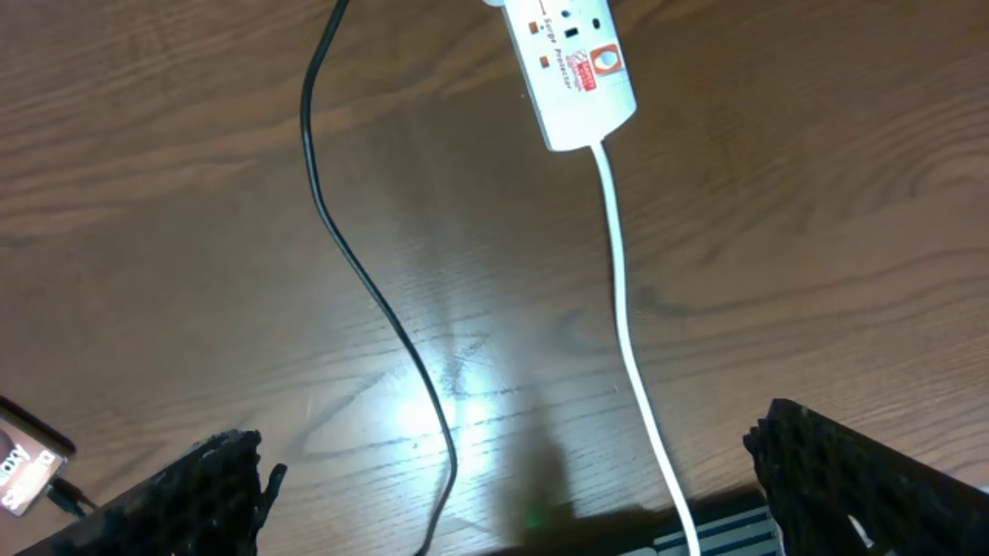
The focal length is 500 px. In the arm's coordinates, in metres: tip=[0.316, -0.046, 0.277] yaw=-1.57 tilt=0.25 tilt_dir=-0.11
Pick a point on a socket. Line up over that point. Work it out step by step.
Socket: at (572, 62)
Going straight down, the gripper lands at: (480, 255)
Offset right in the image ≈ 0.060 m
Offset up in the image ≈ 0.132 m
Image right, in the arm's axes = (cos(yaw), sin(yaw)) = (cos(-1.57), sin(-1.57)) = (0.001, -1.000)
Image up, in the arm's axes = (-sin(yaw), cos(yaw)) = (1.000, 0.001)
Move = offset right × image right + offset up × image up = 0.060 × (0.001, -1.000) + 0.132 × (1.000, 0.001) = (0.132, -0.060) m
Goal = tip + move = (0.316, -0.046) + (0.132, -0.060) = (0.448, -0.106) m
Length of the move = √(0.132² + (-0.060)²) = 0.145 m
Lined up before moving (within 0.02 m)? 0.145 ≥ 0.02, so no
